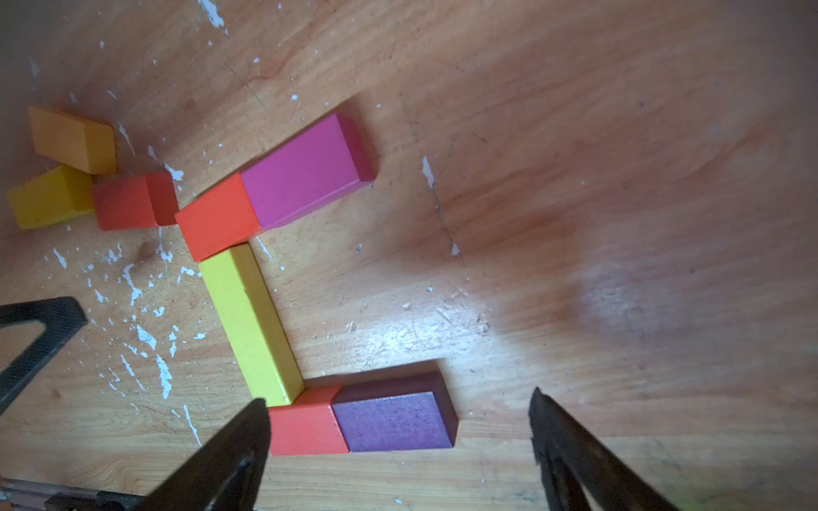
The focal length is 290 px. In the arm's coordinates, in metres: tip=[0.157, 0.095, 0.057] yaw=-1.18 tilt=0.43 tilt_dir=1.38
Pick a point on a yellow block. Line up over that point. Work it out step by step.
Yellow block: at (234, 281)
Where the gripper would land: (437, 340)
Gap right in the image ≈ -0.113 m
Gap up in the image ≈ 0.018 m
Image right, in the arm's axes = (cos(yaw), sin(yaw)) = (cos(-1.18), sin(-1.18)) = (0.381, -0.925)
Image up, in the arm's axes = (-sin(yaw), cos(yaw)) = (0.925, 0.381)
Move = gap right × image right + gap up × image up = -0.113 × (0.381, -0.925) + 0.018 × (0.925, 0.381) = (-0.026, 0.111) m
Goal = tip + move = (0.157, 0.095) + (-0.026, 0.111) = (0.131, 0.206) m
Distance to move = √((-0.026)² + 0.111²) = 0.114 m
Lined up before the move (within 0.02 m)? 0.114 ≥ 0.02, so no
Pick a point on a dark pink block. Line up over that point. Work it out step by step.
Dark pink block: at (316, 169)
Where the gripper would land: (437, 340)
Gap right in the image ≈ -0.053 m
Gap up in the image ≈ 0.074 m
Image right, in the arm's axes = (cos(yaw), sin(yaw)) = (cos(-1.18), sin(-1.18)) = (0.381, -0.925)
Image up, in the arm's axes = (-sin(yaw), cos(yaw)) = (0.925, 0.381)
Move = gap right × image right + gap up × image up = -0.053 × (0.381, -0.925) + 0.074 × (0.925, 0.381) = (0.048, 0.077) m
Goal = tip + move = (0.157, 0.095) + (0.048, 0.077) = (0.205, 0.172) m
Distance to move = √(0.048² + 0.077²) = 0.091 m
Lined up before the move (within 0.02 m)? 0.091 ≥ 0.02, so no
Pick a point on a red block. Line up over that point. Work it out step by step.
Red block: at (305, 428)
Where the gripper would land: (437, 340)
Gap right in the image ≈ -0.071 m
Gap up in the image ≈ -0.059 m
Image right, in the arm's axes = (cos(yaw), sin(yaw)) = (cos(-1.18), sin(-1.18)) = (0.381, -0.925)
Image up, in the arm's axes = (-sin(yaw), cos(yaw)) = (0.925, 0.381)
Move = gap right × image right + gap up × image up = -0.071 × (0.381, -0.925) + (-0.059) × (0.925, 0.381) = (-0.082, 0.043) m
Goal = tip + move = (0.157, 0.095) + (-0.082, 0.043) = (0.075, 0.138) m
Distance to move = √((-0.082)² + 0.043²) = 0.093 m
Lined up before the move (within 0.02 m)? 0.093 ≥ 0.02, so no
